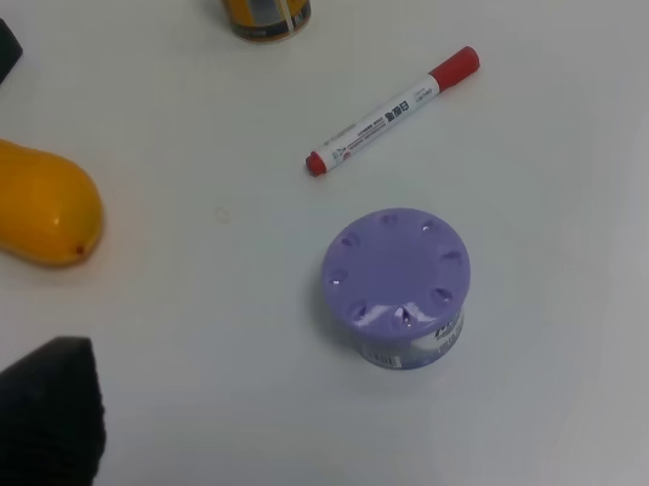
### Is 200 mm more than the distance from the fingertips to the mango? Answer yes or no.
No

